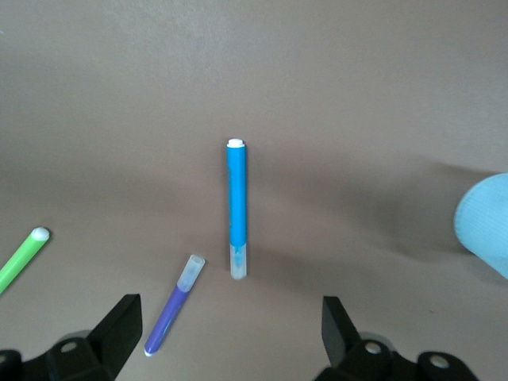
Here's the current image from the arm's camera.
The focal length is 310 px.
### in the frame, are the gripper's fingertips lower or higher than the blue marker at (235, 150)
lower

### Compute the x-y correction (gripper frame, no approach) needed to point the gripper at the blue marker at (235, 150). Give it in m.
0.006 m left; 0.083 m up

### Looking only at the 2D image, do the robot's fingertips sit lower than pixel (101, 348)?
no

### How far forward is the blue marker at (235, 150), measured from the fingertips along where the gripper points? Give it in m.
0.104 m

